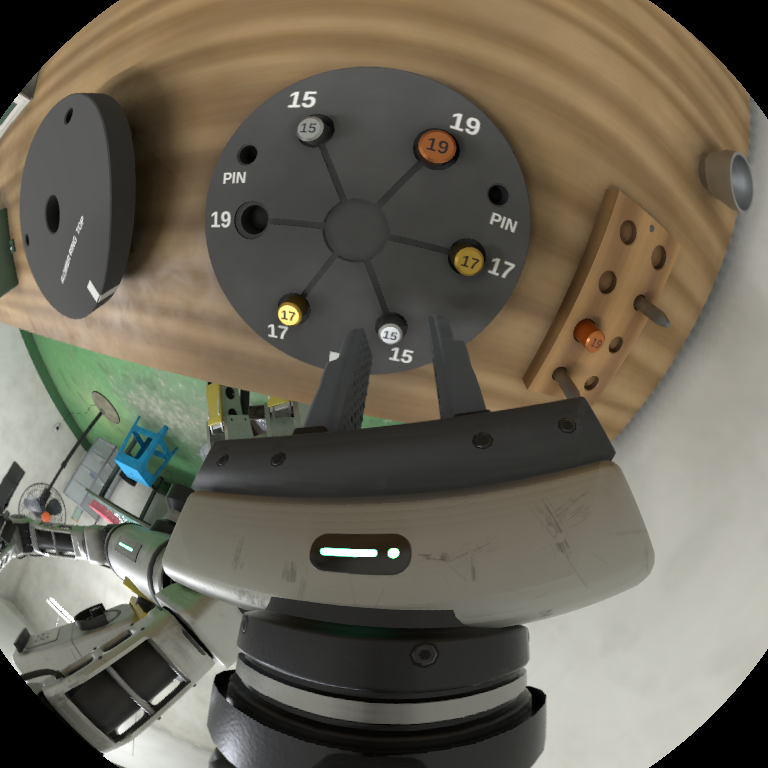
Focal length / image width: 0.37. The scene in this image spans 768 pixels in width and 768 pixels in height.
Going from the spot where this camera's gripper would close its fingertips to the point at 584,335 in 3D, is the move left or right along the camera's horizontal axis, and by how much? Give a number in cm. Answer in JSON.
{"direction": "right", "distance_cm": 14.1}

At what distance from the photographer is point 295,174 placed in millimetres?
123

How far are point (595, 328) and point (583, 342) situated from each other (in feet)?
0.048

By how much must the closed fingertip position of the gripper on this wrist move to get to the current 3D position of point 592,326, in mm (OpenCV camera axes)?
(148, -18, 17)

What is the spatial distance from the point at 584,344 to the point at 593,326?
0.053 feet

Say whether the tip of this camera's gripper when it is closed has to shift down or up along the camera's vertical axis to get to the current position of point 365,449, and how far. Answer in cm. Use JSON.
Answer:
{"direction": "down", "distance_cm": 4.0}

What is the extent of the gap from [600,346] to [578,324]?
25 millimetres

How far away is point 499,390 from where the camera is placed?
24.4cm

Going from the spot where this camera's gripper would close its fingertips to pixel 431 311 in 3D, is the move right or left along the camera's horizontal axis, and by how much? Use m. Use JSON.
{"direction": "right", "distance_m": 0.023}

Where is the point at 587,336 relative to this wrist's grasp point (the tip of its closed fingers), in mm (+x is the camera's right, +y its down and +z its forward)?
(141, -10, 16)

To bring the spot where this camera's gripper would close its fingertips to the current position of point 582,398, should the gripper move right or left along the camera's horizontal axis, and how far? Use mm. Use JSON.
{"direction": "right", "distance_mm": 42}

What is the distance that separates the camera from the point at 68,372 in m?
1.476

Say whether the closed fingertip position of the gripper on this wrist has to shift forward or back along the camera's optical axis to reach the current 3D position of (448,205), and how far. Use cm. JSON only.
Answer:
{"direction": "back", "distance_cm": 1.8}

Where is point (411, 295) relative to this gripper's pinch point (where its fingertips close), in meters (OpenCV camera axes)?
(0.009, -0.030, 0.019)

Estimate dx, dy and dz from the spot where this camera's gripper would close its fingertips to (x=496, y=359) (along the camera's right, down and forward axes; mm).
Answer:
(87, 5, 73)

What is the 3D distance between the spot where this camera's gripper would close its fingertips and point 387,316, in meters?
0.035

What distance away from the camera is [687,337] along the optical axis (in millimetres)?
190

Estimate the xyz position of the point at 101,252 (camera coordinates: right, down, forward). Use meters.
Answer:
(-0.200, -0.093, 0.110)

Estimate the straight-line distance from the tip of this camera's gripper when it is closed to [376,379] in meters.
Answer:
0.097

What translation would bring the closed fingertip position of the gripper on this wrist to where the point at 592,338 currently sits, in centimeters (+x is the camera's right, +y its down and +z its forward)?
(14.4, -0.8, 1.4)
